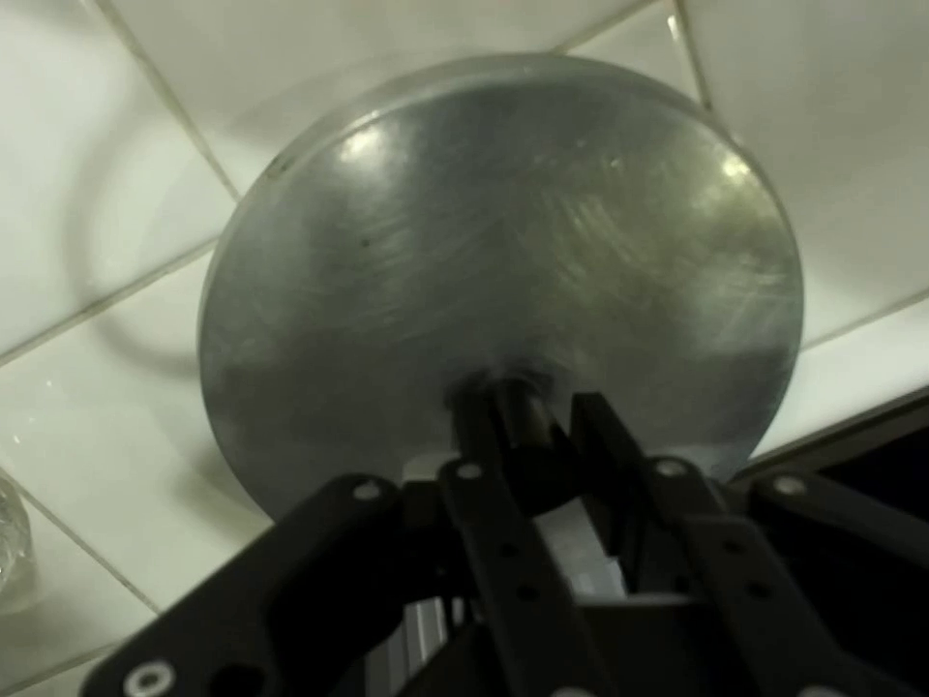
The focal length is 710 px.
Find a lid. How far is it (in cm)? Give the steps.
Pixel: (497, 252)
Edge pixels: (200, 304), (798, 249)
Apparent span = √((798 − 200)² + (304 − 249)²) = 601 px
Actual span ≈ 13.5 cm
Depth = focal length × actual span ÷ apparent span = 710 × 13.5 ÷ 601 = 15.9 cm
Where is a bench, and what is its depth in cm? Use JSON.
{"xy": [25, 107], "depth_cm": 16.1}
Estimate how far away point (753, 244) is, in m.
0.16
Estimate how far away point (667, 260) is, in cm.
15.9
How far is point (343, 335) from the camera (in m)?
0.17
